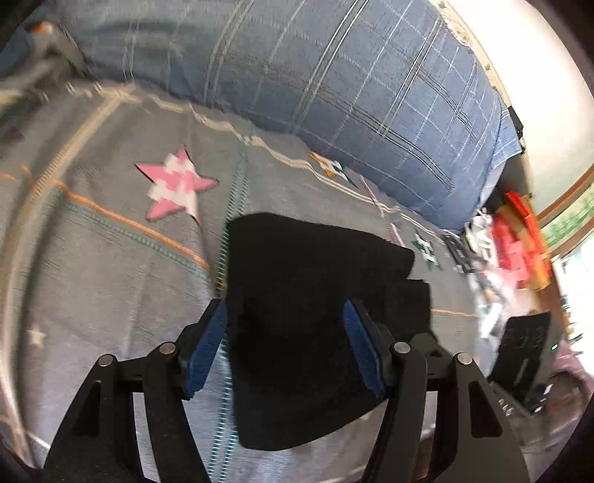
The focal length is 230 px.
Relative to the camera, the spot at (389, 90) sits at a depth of 0.313 m.
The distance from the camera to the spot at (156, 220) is 0.158 m.
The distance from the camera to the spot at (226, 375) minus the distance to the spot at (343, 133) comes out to -0.237 m.
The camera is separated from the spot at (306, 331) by 0.161 m.
